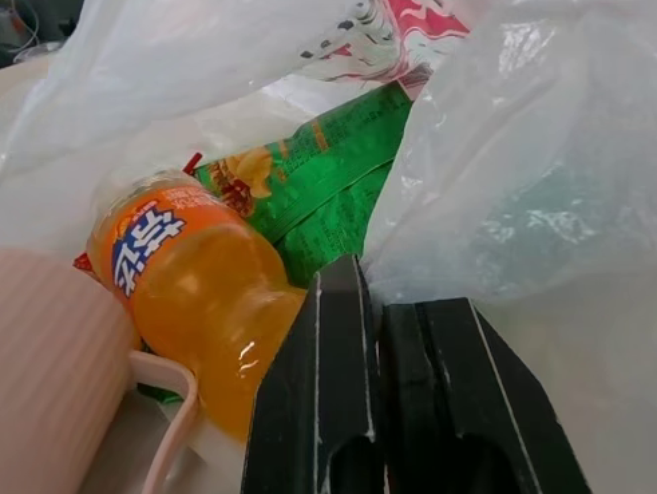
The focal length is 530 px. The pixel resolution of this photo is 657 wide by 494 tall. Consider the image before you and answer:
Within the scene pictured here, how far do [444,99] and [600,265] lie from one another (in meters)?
0.035

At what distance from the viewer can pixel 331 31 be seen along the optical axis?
0.550 ft

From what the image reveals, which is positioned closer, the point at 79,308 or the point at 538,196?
the point at 538,196

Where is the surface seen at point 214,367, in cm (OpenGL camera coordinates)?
(-3.3, -3.4, -15.2)

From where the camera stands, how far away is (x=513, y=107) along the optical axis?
78 millimetres

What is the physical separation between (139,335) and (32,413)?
0.128 feet

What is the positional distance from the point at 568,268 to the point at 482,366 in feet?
0.078

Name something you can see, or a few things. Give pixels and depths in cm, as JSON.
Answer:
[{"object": "pink ribbed box", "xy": [7, 391], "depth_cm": 14.6}, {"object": "green snack packet", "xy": [327, 182], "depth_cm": 18.2}, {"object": "orange drink bottle", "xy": [200, 296], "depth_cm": 15.8}]

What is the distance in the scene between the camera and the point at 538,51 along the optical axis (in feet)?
0.260

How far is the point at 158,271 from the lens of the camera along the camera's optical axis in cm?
16.4

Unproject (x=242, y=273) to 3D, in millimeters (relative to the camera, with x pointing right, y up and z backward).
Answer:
(-26, -8, -163)

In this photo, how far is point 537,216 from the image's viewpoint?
77 millimetres

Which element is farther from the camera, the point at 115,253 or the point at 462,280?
the point at 115,253

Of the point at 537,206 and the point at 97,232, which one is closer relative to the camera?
the point at 537,206

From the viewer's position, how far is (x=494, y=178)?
0.253 ft

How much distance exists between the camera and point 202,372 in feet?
0.514

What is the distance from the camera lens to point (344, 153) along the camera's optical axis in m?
0.181
